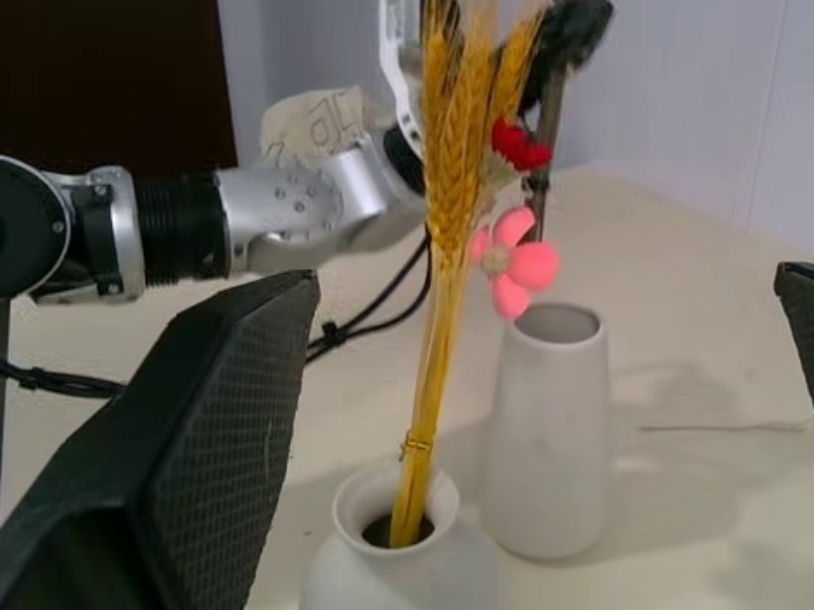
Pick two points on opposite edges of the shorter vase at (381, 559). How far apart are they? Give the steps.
True size ≈ 6.7 cm
Endpoints: (313, 559), (495, 559)
Size in the image = 495 − 313 = 182 px
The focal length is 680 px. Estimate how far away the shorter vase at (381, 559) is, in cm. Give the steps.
Distance from the camera = focal length × true size ÷ size in the image = 680 × 6.7 ÷ 182 = 25.0 cm
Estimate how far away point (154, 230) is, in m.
0.301
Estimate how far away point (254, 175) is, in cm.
33.7
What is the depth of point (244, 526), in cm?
7.2
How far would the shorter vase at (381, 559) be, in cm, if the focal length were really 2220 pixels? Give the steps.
Distance from the camera = focal length × true size ÷ size in the image = 2220 × 6.7 ÷ 182 = 81.7 cm
